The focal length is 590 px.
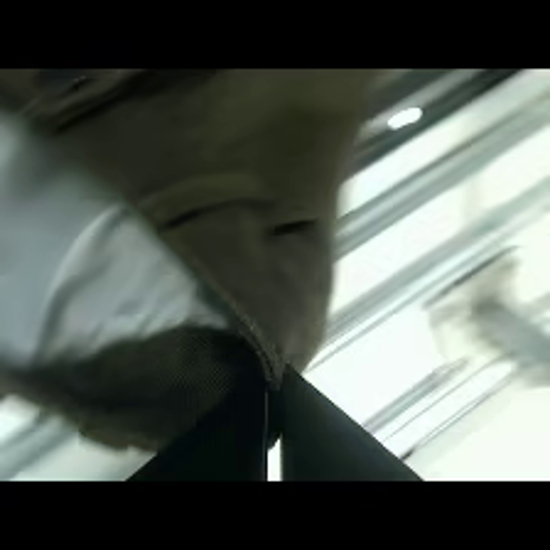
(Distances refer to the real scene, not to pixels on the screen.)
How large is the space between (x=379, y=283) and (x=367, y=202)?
75mm

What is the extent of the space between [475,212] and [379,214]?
0.096 m

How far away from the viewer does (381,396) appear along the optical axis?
0.538 metres

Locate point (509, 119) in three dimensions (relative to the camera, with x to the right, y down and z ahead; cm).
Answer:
(19.4, -12.8, 45.3)

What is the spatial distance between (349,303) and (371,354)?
0.064 metres

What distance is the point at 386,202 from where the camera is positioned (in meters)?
0.441

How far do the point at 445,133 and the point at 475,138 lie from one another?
1.18 inches

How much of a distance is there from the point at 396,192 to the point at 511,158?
11.0 centimetres

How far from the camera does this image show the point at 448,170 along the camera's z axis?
45.2 centimetres

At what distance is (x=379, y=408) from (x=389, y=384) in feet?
0.089

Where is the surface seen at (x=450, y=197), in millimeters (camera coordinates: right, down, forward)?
(152, -69, 465)

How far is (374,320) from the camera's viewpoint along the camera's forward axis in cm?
49.1

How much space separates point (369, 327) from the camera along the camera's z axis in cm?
49.3

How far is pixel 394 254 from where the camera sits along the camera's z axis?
0.468 m

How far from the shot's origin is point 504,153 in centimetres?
46.7

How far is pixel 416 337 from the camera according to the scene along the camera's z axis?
0.521m

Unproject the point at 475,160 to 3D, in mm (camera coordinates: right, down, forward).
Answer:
(169, -97, 458)

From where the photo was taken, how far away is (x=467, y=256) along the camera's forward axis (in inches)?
19.76
